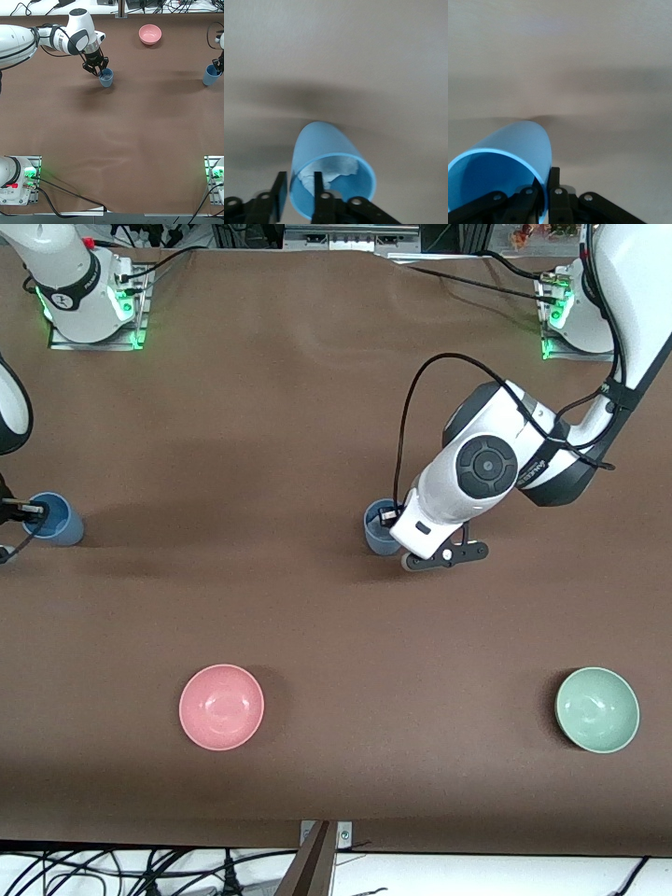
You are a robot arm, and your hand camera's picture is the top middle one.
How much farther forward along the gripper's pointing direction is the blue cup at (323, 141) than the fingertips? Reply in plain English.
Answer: Something like 2.3 cm.
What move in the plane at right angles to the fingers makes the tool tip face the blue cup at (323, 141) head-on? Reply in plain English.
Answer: Needs 2.3 cm to the right and 3.2 cm up to point at the blue cup at (323, 141).
